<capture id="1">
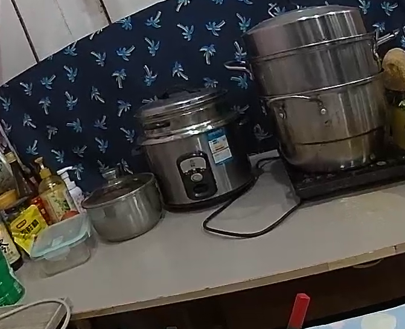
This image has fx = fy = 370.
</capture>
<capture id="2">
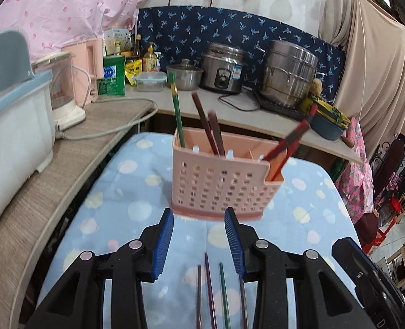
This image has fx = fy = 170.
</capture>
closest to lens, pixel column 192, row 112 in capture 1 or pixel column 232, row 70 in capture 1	pixel column 192, row 112 in capture 1
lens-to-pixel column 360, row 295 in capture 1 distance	650 mm
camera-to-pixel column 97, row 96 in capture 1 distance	1103 mm
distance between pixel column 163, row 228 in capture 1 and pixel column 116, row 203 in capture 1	123 mm
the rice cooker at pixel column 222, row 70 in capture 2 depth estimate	740 mm
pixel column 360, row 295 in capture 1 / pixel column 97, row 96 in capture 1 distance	892 mm
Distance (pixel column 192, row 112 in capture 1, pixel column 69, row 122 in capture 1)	507 mm
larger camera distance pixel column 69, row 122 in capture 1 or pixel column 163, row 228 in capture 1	pixel column 69, row 122 in capture 1
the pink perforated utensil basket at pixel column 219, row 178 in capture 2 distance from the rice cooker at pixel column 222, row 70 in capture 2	694 mm
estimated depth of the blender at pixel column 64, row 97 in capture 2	383 mm
